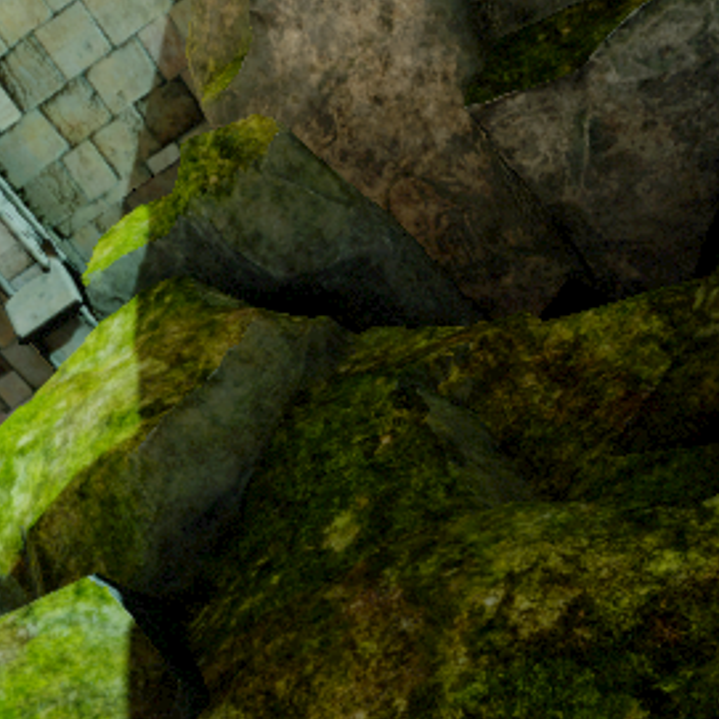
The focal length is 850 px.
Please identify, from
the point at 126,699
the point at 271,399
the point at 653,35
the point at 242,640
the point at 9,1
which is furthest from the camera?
the point at 9,1

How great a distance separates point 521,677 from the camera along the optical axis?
2.32 meters

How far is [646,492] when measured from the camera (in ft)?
11.7

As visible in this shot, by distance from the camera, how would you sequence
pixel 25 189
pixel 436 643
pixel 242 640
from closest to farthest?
pixel 436 643
pixel 242 640
pixel 25 189

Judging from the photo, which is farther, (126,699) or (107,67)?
(107,67)

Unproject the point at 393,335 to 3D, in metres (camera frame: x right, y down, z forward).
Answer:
(0.20, -0.15, 5.53)

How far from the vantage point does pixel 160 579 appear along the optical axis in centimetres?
426

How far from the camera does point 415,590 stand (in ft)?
9.48

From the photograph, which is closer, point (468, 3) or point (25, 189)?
point (468, 3)

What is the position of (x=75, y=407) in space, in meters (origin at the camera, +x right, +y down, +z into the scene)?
(-1.80, 0.30, 5.21)

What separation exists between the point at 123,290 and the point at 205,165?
45.6 inches

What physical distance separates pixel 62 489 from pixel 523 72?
4568 mm

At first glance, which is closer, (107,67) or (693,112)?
(693,112)

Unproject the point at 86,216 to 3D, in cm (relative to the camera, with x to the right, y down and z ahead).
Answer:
(-332, -172, 1008)

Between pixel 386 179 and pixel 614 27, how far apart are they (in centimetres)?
222

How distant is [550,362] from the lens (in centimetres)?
447

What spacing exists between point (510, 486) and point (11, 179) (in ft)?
26.1

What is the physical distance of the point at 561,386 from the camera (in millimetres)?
4309

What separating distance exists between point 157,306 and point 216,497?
2.02 metres

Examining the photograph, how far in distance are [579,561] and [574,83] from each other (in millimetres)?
4655

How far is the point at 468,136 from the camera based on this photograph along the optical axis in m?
7.26

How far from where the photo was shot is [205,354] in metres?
5.11

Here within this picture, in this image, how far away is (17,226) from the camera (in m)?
9.21
